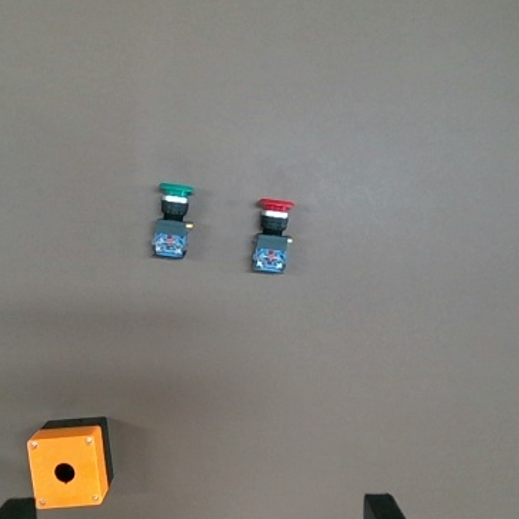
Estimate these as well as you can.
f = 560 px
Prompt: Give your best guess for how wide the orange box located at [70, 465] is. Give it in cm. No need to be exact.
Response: About 8 cm.

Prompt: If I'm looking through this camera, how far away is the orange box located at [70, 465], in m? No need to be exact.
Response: About 0.59 m.

